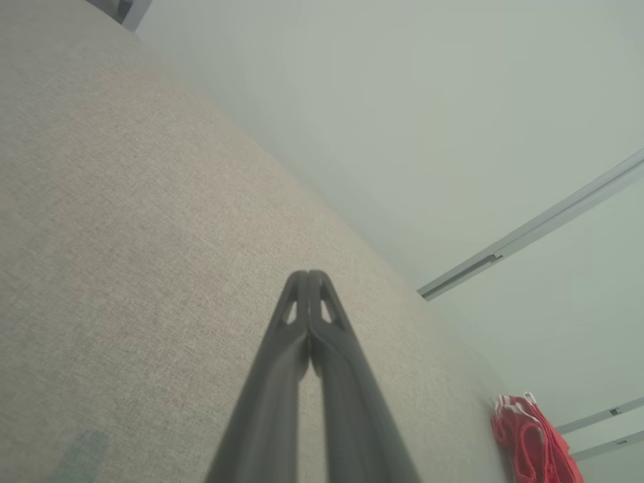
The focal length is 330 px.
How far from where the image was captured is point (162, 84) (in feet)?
1.212

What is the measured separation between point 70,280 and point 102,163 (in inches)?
3.92

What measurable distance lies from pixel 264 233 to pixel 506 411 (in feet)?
1.452

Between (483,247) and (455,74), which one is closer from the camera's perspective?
(455,74)

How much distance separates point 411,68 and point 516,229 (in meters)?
0.508

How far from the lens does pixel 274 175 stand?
44.0 centimetres

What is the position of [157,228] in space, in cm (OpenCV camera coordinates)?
(-11.7, -0.9, 23.3)

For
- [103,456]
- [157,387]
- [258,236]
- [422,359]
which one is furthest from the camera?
[422,359]

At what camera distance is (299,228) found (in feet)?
1.279

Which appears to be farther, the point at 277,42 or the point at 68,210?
the point at 277,42

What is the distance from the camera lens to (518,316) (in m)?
1.042

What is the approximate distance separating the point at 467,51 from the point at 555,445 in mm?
711

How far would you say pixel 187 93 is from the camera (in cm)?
40.2

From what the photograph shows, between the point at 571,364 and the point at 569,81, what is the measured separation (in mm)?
947

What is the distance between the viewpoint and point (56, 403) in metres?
0.139

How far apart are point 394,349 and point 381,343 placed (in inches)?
1.00

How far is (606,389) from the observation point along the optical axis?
1.170 meters

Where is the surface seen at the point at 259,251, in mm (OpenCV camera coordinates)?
(-58, 10, 302)

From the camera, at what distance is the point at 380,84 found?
28.60 inches

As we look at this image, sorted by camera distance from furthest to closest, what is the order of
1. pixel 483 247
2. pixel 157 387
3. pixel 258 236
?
pixel 483 247
pixel 258 236
pixel 157 387

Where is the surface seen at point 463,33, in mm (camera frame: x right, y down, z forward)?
(284, -417, 670)

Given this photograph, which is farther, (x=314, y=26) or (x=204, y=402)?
(x=314, y=26)

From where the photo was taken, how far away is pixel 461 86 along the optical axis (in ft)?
2.369
